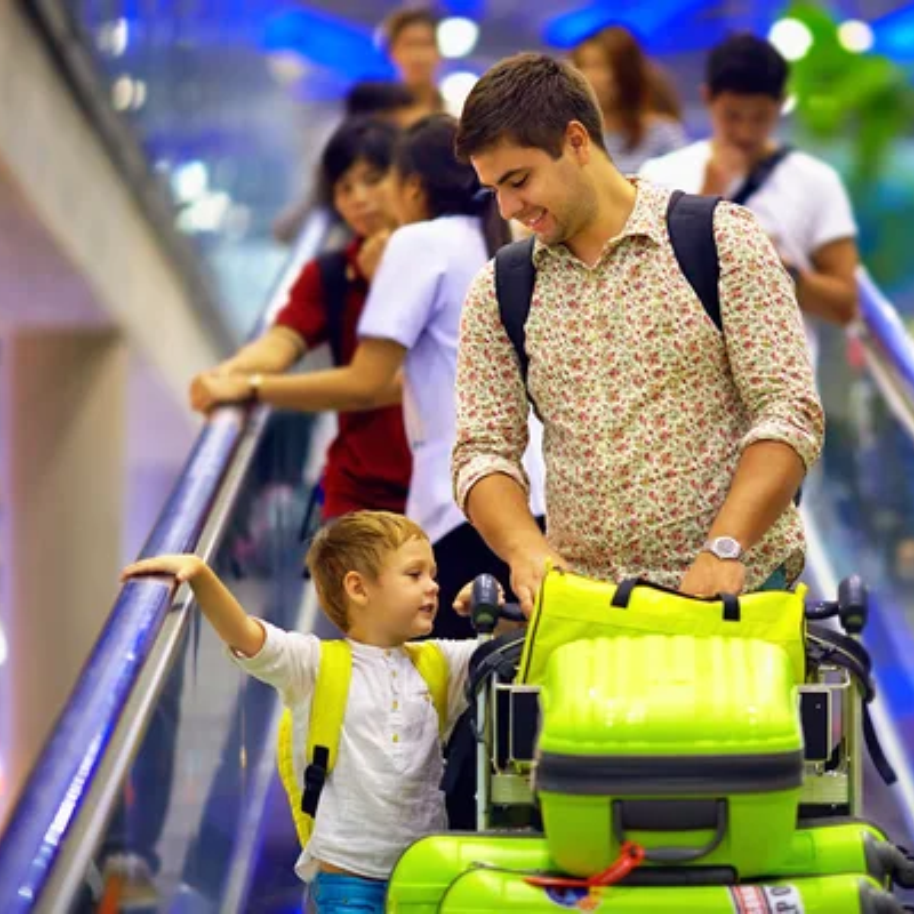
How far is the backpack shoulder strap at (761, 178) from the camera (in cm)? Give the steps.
Opposite edges: (784, 144), (735, 203)
Physical size ≈ 23.2 cm
Apparent size = √((784 − 735)² + (203 − 144)²) = 77 px
Focal length ≈ 2190 px
Distance = focal length × physical size ÷ apparent size = 2190 × 23.2 ÷ 77 = 659.8 cm
